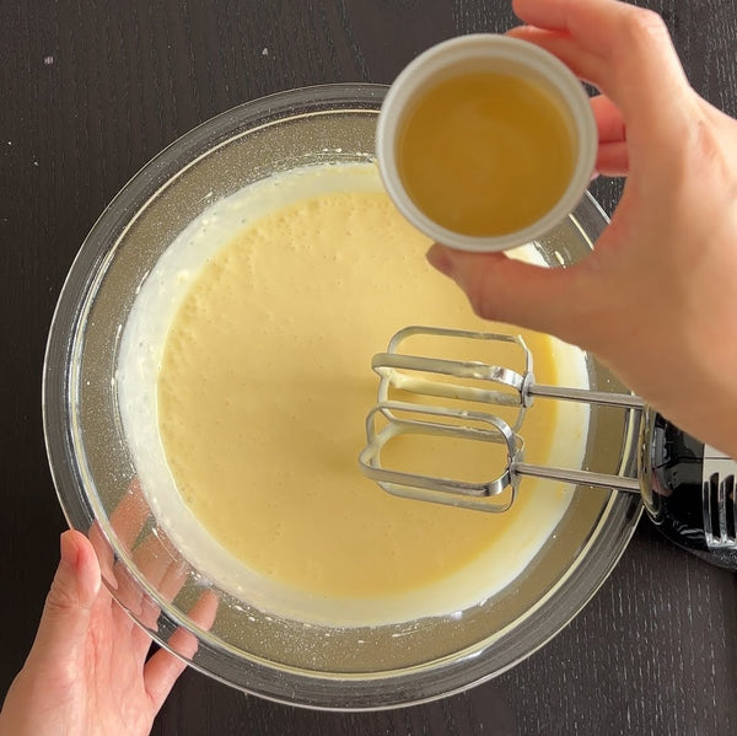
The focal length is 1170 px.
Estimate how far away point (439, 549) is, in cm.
51.5
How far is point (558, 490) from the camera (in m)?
0.512
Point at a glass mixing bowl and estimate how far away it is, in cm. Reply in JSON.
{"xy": [136, 527], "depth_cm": 51.6}
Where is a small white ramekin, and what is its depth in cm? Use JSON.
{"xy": [499, 63], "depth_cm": 38.4}
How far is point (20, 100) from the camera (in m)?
0.546
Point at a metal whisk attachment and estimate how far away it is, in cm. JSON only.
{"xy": [469, 420], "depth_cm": 50.7}
